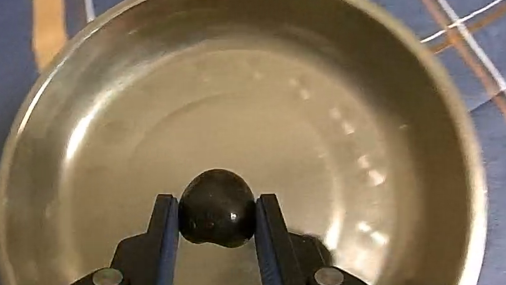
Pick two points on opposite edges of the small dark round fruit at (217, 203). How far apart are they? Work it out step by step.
True span ≈ 2.5 cm
Endpoints: (217, 169), (217, 245)
Apparent span = 245 − 169 = 76 px
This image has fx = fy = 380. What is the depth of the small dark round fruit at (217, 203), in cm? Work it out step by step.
Distance = focal length × true span ÷ apparent span = 380 × 2.5 ÷ 76 = 12.5 cm
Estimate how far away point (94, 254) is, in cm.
18.5
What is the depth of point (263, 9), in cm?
19.9
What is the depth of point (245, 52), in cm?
20.9
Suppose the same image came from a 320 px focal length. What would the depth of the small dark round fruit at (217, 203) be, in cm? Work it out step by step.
Distance = focal length × true span ÷ apparent span = 320 × 2.5 ÷ 76 = 10.5 cm
